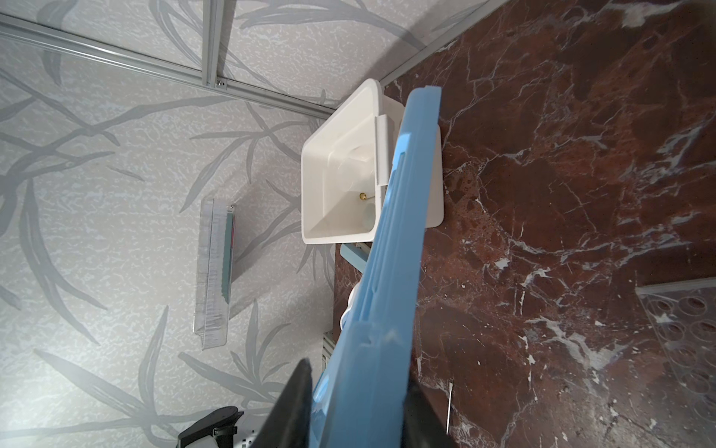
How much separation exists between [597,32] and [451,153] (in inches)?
8.39

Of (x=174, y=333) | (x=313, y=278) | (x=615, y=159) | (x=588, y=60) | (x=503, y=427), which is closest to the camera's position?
(x=615, y=159)

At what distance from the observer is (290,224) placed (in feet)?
2.758

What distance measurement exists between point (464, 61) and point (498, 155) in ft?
0.586

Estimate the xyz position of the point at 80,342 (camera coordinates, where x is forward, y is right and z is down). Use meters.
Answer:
(0.598, -0.638, 0.258)

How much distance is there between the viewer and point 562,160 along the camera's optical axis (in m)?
0.316

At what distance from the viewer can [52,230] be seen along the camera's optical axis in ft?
1.861

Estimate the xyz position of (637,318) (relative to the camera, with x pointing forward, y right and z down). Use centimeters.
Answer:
(26.1, 30.0, 9.0)

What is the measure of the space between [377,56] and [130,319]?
864mm

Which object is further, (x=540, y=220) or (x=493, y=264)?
(x=493, y=264)

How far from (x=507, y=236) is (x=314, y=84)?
61.9 cm

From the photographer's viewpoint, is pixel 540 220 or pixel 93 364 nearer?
pixel 540 220

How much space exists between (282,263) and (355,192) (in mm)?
340

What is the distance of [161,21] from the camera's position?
507 mm

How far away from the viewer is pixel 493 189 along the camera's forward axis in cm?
39.2

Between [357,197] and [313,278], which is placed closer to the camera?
[357,197]

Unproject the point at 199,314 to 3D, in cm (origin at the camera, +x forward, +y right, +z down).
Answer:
(69.1, -40.8, 22.7)

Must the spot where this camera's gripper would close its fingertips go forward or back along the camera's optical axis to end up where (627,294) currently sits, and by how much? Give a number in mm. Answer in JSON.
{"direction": "forward", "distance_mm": 174}

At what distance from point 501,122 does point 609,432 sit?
1.246 ft

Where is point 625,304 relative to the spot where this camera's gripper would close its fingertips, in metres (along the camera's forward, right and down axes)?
(0.175, 0.297, 0.028)

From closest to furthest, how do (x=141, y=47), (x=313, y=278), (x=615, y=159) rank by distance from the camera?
(x=615, y=159) → (x=141, y=47) → (x=313, y=278)

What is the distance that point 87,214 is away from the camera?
595mm

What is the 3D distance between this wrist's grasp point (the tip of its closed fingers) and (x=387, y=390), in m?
0.025

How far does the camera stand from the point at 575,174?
1.002 ft

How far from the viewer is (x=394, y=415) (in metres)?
0.071

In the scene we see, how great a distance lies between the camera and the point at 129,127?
62.6 centimetres

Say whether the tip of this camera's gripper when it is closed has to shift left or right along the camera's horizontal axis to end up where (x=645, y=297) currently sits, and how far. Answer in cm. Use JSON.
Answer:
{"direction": "right", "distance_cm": 30.4}
